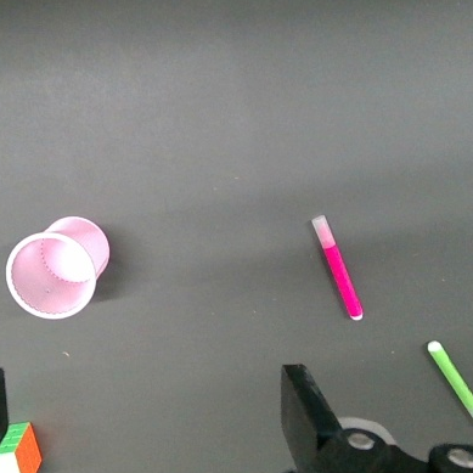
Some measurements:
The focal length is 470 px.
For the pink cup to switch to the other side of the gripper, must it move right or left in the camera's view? right
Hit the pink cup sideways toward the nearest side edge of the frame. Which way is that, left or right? left
